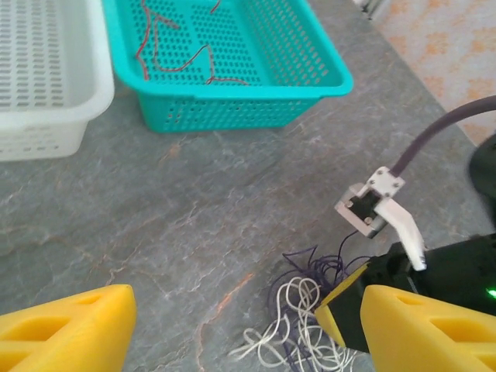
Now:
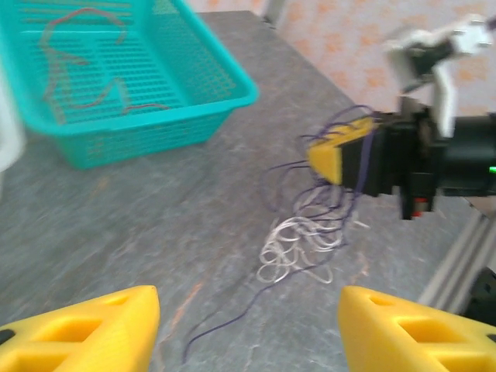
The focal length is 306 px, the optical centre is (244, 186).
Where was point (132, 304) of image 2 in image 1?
on the gripper
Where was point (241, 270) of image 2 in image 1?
[296, 269]
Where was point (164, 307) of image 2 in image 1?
[213, 288]
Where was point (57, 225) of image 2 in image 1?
[126, 183]
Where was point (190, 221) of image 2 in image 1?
[252, 206]
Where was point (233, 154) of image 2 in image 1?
[307, 146]
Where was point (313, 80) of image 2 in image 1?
[405, 81]
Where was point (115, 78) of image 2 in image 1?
[202, 47]
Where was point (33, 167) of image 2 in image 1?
[114, 121]
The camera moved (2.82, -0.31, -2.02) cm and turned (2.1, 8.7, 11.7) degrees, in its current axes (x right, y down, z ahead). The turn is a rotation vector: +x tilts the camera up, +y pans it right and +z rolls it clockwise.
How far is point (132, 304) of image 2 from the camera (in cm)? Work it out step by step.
Match in image 1: it moves with the camera, so can't triangulate
Depth by eye ≈ 7.7 cm
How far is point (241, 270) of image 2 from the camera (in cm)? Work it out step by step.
Match in image 1: (296, 269)
Lens distortion: small
Without the rotation = (296, 269) rotated by (-2.1, -8.7, -11.7) degrees = (266, 272)
Parallax in x = 266 − 241 = 25 px
Pixels from centre = 266 − 244 = 22 px
Depth = (focal length × move right − pixels from centre × move ahead) ÷ parallax = (306 × 2.82 − 22 × (-2.02)) ÷ 25 = (862.92 − (-44.44)) ÷ 25 = 907.36 ÷ 25 = 36.3 cm
